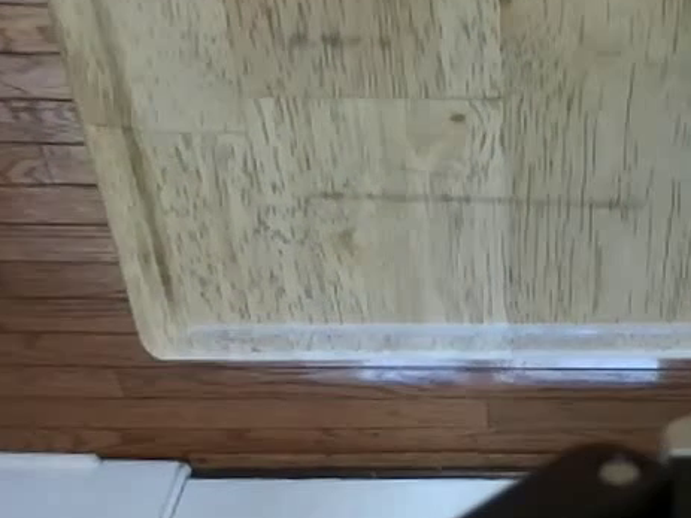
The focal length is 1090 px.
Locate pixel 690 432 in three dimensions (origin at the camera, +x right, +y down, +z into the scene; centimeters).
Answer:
(4.3, 2.2, 13.3)

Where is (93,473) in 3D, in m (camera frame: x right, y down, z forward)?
(-0.371, 0.329, 1.800)

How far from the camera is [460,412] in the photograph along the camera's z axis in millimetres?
1598

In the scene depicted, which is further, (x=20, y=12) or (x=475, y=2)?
(x=20, y=12)

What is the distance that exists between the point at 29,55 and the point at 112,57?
1.130 metres

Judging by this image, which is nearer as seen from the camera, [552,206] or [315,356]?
[552,206]

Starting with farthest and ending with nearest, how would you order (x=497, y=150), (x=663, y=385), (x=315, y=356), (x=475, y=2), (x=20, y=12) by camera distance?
(x=663, y=385) → (x=20, y=12) → (x=315, y=356) → (x=497, y=150) → (x=475, y=2)

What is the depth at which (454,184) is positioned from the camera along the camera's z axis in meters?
0.286

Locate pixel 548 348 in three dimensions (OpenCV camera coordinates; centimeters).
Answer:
(5.8, 2.6, 31.1)

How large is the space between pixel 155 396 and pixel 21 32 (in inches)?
22.38

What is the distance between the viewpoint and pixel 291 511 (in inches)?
67.18

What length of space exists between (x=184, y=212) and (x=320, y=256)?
3.7 centimetres

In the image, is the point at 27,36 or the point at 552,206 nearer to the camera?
the point at 552,206

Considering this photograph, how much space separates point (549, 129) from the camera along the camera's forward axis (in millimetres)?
271

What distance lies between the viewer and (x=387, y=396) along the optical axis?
5.253ft

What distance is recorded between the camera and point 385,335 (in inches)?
12.56

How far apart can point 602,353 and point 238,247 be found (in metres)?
0.106

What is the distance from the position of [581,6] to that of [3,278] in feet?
4.649

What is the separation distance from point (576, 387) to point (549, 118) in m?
1.320

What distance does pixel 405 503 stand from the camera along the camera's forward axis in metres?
1.685

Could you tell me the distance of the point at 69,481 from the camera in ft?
5.890

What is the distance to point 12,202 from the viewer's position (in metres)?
1.497

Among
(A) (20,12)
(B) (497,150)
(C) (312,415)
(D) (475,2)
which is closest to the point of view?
(D) (475,2)
